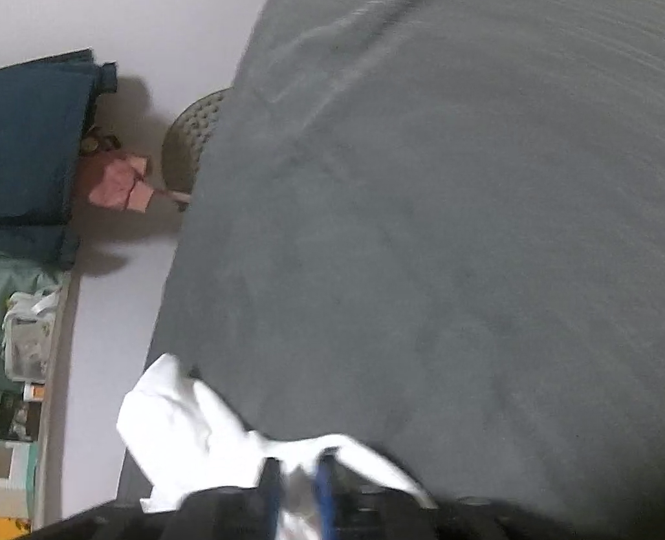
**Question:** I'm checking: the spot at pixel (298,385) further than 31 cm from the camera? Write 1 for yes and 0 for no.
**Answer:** 0

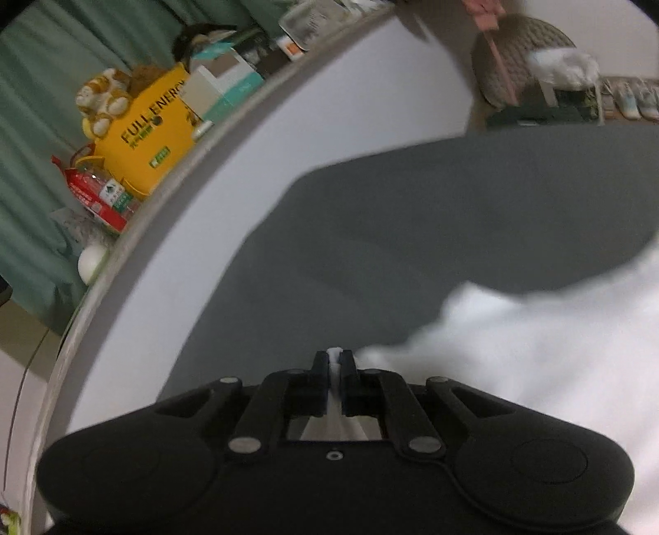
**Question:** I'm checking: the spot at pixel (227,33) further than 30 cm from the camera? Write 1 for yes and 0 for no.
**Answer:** 1

